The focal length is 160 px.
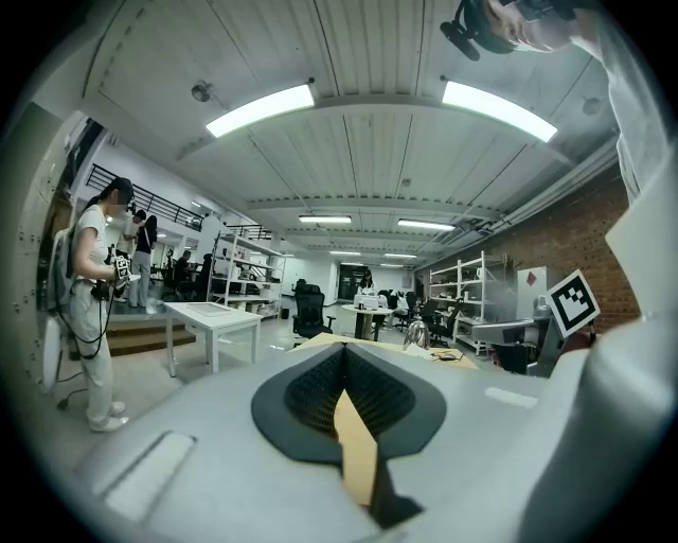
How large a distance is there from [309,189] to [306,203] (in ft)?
1.283

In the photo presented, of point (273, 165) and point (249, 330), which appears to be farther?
point (249, 330)

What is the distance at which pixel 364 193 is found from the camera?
2.752m

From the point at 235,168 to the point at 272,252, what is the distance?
2.275 metres

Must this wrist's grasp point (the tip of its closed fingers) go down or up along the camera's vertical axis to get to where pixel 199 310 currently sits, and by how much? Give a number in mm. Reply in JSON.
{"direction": "down", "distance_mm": 323}

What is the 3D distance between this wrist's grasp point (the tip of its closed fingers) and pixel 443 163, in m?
2.573

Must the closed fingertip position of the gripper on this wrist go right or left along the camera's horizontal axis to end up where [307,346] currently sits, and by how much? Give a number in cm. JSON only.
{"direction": "left", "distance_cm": 21.1}

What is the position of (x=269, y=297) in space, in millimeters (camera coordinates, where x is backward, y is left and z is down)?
(-3963, 1903, 805)

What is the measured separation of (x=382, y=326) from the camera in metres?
4.498

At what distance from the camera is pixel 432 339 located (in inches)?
114.77

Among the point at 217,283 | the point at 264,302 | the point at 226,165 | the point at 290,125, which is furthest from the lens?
the point at 264,302

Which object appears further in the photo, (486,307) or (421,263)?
(421,263)

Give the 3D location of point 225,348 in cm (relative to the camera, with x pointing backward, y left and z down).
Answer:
(-191.1, 173.3, 121.2)

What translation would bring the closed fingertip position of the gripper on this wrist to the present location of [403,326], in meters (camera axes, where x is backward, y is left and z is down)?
(-4.221, -1.785, 1.674)

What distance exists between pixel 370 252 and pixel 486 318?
3.676 metres

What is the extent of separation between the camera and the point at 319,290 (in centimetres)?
278.3

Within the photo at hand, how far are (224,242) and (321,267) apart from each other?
3094 millimetres

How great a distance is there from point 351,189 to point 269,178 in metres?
1.469

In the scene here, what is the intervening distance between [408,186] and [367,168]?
785 millimetres

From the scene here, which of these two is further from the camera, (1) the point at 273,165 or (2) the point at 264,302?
(2) the point at 264,302

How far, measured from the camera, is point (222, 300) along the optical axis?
2.640 metres

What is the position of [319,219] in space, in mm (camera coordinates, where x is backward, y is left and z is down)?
(-3240, 465, -1008)

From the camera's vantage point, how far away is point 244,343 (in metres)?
2.273

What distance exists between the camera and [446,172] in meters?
1.862

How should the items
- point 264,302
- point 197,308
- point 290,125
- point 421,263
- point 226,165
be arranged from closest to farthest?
point 197,308
point 290,125
point 226,165
point 264,302
point 421,263

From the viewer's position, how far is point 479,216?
8.038ft

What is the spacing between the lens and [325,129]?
150.7 cm
